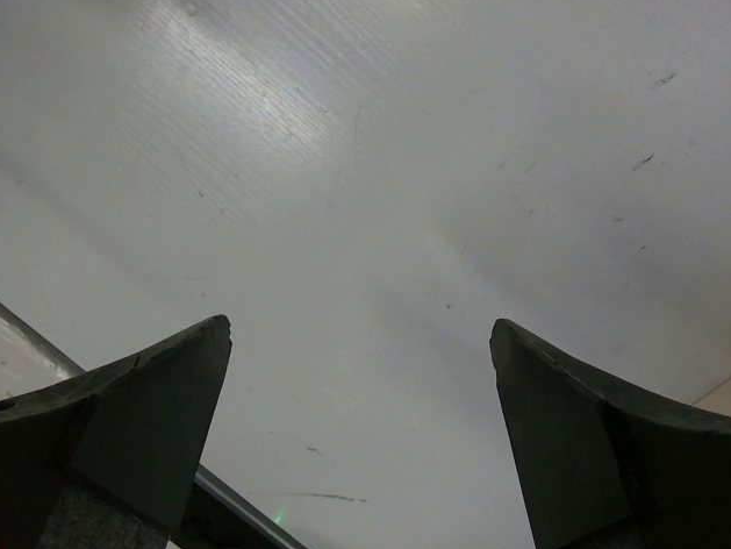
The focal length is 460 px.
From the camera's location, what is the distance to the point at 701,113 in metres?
0.199

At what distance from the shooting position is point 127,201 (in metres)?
0.294

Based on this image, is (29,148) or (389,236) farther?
(29,148)

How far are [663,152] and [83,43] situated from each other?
0.315 meters

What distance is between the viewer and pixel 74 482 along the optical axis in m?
0.075

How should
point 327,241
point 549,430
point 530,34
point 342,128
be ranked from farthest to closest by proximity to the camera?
point 327,241
point 342,128
point 530,34
point 549,430

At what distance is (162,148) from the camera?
27.3 cm

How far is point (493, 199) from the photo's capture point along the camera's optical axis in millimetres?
236

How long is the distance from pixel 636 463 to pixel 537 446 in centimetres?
4.2

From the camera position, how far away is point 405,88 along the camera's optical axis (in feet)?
0.745

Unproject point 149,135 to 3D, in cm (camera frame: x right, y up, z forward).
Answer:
(-12.9, 8.3, 27.2)

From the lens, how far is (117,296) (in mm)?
327

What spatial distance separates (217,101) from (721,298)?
0.939 feet

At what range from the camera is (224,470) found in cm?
37.0

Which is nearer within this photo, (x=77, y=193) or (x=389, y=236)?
(x=389, y=236)

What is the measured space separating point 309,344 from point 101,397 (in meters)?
0.219

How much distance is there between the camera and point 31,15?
0.262 metres

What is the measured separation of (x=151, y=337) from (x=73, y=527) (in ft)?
0.913

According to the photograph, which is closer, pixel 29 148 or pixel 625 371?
pixel 625 371

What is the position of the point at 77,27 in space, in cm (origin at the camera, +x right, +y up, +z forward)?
(-16.3, 14.0, 25.8)

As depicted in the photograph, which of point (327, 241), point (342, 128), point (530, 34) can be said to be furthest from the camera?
point (327, 241)

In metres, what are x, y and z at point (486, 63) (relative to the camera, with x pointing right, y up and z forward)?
(0.057, 0.100, 0.213)

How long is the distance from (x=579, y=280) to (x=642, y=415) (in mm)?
186
